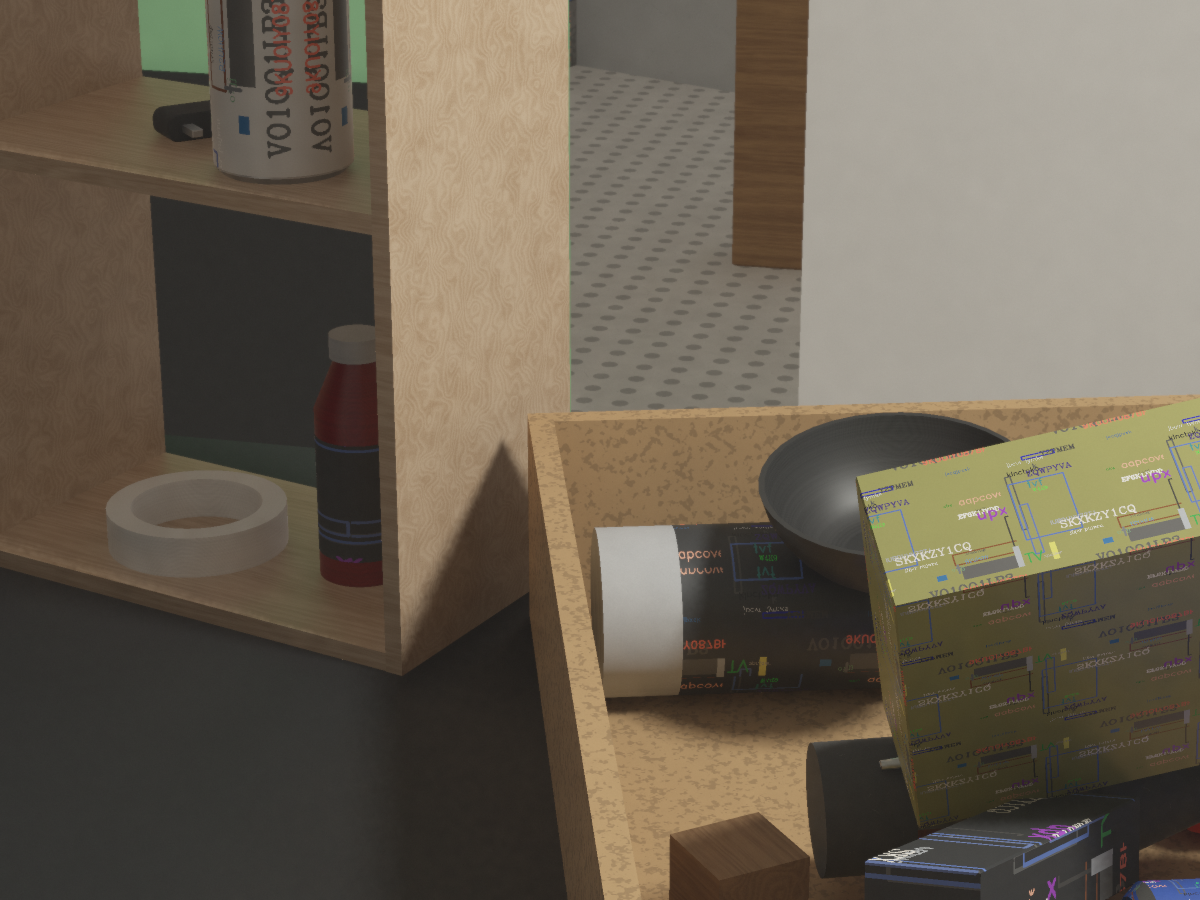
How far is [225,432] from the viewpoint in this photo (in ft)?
9.11

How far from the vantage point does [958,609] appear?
105.5 centimetres

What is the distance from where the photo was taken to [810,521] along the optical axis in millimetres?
1400

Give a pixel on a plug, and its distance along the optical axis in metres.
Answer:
(184, 121), 1.505 metres

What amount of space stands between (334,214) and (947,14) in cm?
121.3

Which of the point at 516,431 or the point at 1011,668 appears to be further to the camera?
the point at 516,431

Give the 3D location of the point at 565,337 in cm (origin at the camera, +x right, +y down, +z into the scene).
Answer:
(-1.9, -6.3, 154.6)

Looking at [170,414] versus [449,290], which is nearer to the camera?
[449,290]

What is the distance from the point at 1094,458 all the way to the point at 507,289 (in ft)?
1.58

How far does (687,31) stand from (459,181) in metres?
3.82

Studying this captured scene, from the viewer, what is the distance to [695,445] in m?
1.49

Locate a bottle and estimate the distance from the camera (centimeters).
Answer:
(349, 461), 151.7 centimeters

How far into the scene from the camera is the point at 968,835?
1.07 m

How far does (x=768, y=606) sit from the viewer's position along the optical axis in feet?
4.55

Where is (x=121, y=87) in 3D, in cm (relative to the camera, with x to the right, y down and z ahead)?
(-28.2, -21.4, 162.5)

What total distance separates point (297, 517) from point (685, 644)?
0.34 metres

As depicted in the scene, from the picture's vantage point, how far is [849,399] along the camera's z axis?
8.646 ft

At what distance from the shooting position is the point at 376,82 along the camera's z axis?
1349mm

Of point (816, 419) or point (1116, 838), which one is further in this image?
point (816, 419)
